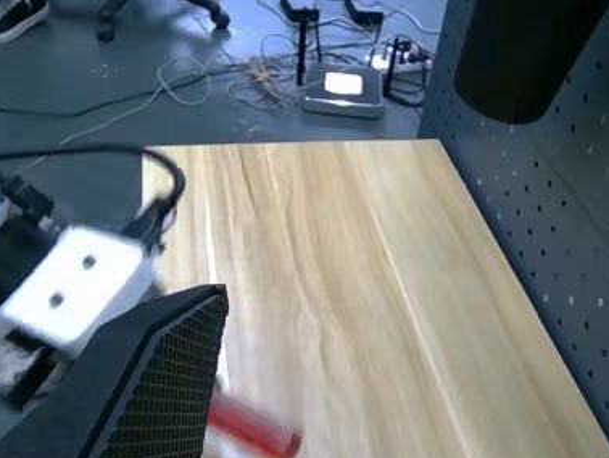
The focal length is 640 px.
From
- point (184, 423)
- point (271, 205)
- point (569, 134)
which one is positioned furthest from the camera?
point (271, 205)

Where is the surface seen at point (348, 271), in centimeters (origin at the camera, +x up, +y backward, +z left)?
(-3.3, -49.4, -3.5)

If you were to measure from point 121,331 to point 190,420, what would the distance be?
0.050ft

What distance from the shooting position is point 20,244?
0.986 ft

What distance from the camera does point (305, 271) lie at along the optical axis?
1.613 ft

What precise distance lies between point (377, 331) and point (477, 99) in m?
0.178

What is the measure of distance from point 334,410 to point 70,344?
0.638ft

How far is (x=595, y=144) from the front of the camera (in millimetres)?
387

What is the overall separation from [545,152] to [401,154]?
0.190 meters

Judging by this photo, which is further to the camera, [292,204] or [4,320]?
[292,204]

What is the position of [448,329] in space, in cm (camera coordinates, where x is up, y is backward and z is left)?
(-7.3, -45.3, -10.5)

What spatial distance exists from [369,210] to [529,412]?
0.223m

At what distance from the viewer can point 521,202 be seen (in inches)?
19.49

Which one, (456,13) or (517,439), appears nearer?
(517,439)

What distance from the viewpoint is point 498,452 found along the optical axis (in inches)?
14.82

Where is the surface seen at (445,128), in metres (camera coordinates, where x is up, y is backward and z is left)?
(0.104, -0.644, -0.145)

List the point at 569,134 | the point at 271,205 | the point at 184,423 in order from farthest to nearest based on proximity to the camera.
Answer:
1. the point at 271,205
2. the point at 569,134
3. the point at 184,423

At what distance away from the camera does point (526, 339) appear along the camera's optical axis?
1.468ft

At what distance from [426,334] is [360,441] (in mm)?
101

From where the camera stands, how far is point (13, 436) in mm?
67

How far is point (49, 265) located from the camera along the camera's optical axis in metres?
0.279

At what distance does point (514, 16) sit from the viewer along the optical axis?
0.323 m
